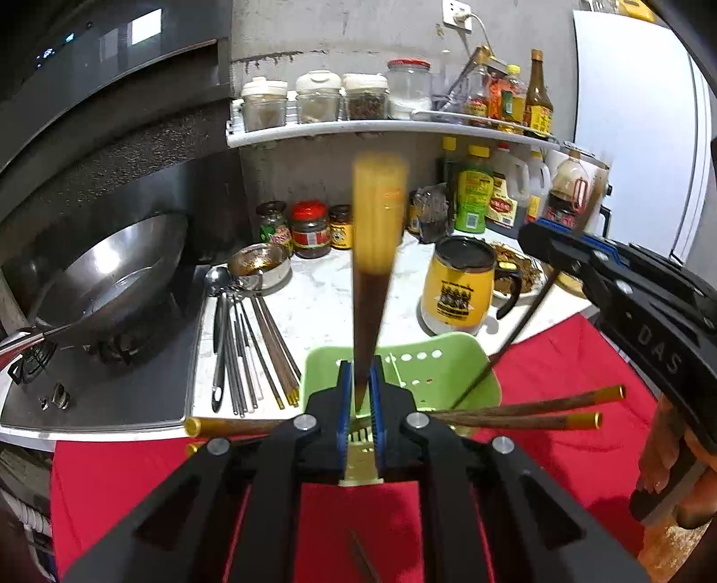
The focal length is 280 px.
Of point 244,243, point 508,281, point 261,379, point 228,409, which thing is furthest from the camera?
point 244,243

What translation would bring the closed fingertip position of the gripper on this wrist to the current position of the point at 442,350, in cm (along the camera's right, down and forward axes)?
(7.5, 0.8, 10.3)

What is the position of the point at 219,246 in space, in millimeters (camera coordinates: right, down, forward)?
(-320, -129, 575)

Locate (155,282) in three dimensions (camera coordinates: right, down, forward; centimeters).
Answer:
(-28.8, -2.8, 31.7)

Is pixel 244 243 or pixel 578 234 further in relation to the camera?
pixel 244 243

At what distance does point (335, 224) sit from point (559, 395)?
1.764 feet

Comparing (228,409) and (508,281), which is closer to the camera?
(228,409)

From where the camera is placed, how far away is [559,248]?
9.9 cm

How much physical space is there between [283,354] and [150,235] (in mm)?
386

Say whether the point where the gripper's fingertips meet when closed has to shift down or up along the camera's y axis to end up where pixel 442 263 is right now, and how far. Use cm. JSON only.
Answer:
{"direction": "up", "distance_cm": 8.3}

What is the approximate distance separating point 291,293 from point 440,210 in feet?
1.317

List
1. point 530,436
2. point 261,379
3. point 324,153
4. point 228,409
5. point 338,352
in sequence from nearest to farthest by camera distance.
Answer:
1. point 338,352
2. point 530,436
3. point 228,409
4. point 261,379
5. point 324,153

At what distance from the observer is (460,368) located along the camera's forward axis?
232mm

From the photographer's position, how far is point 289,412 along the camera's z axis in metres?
0.311

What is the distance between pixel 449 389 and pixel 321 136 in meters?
0.526

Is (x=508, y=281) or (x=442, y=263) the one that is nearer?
(x=442, y=263)

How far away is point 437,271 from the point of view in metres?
0.346

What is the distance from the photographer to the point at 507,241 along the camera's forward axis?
2.163ft

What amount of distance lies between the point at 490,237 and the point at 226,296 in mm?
667

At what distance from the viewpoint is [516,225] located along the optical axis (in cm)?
64.8

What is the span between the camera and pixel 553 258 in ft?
0.336

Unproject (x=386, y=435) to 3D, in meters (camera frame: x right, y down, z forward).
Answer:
(0.009, 0.039, 0.074)

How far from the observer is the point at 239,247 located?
0.592m

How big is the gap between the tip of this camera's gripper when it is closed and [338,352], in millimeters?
96

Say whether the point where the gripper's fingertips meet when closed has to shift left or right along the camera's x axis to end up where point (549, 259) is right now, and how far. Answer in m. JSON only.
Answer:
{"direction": "right", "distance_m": 0.090}

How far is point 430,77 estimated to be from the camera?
0.398 meters

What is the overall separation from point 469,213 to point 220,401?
689mm
